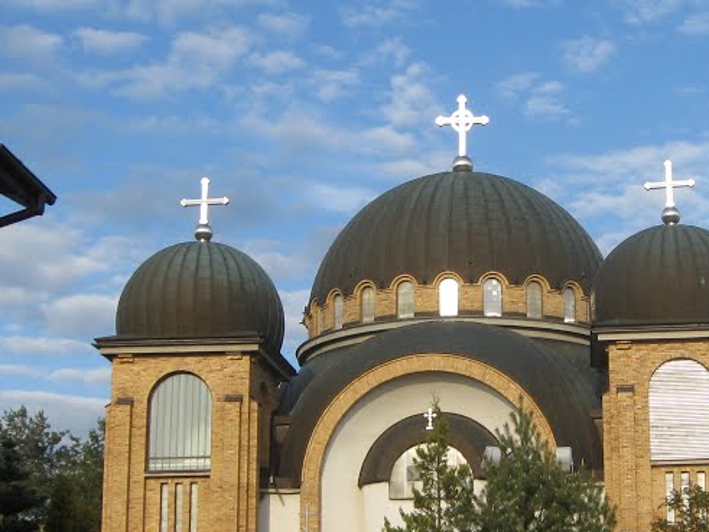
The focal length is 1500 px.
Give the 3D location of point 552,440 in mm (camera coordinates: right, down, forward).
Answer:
(4994, 4401, 37526)

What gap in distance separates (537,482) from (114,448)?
22231 millimetres

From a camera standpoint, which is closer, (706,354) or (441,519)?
(441,519)

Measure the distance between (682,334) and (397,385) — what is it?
7759 mm

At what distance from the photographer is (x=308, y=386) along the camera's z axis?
41.5 metres

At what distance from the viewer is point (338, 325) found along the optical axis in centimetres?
4657

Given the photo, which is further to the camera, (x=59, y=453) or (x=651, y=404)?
(x=59, y=453)

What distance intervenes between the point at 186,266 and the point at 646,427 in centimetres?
1359

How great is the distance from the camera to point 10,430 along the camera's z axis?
201ft

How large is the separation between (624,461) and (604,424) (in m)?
1.31

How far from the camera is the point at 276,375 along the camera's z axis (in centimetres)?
4386

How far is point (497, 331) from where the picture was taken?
133 ft

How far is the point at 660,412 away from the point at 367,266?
1245cm

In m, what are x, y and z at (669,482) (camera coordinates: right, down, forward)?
(7.68, 5.28, 36.00)

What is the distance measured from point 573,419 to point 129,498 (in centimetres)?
1172

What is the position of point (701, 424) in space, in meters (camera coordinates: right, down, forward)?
(8.57, 3.91, 36.47)

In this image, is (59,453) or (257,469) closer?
(257,469)

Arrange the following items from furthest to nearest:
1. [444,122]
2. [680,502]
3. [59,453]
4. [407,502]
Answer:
[59,453] → [444,122] → [407,502] → [680,502]

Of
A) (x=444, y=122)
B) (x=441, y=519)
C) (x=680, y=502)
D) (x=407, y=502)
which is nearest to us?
(x=441, y=519)

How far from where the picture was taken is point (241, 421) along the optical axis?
39563mm

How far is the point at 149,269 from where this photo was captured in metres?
42.2

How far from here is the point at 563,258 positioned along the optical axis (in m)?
45.9

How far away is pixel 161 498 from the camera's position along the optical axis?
39470 mm
